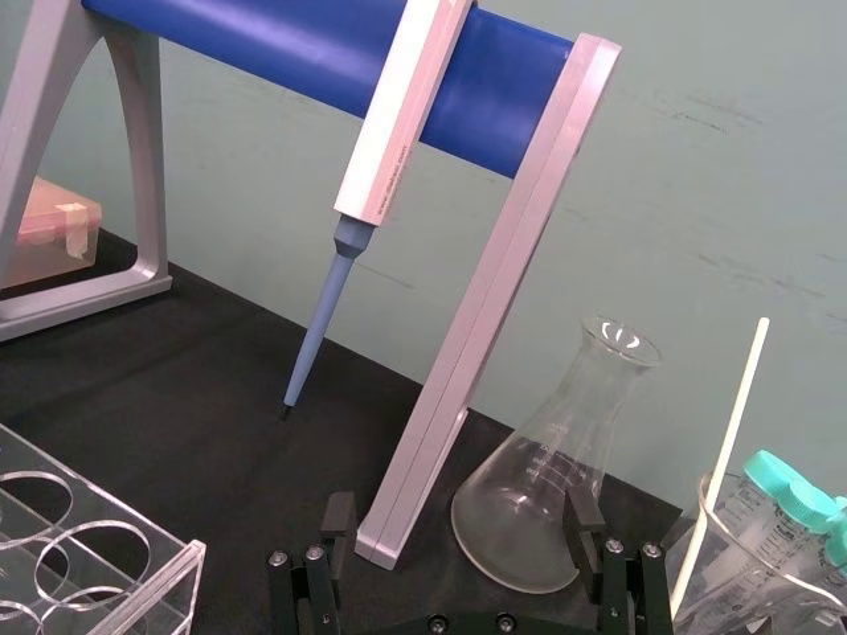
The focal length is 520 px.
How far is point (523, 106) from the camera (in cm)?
24.3
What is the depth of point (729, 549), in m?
0.242
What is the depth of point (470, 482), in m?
0.313
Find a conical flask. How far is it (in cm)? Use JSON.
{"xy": [510, 503], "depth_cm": 27.7}
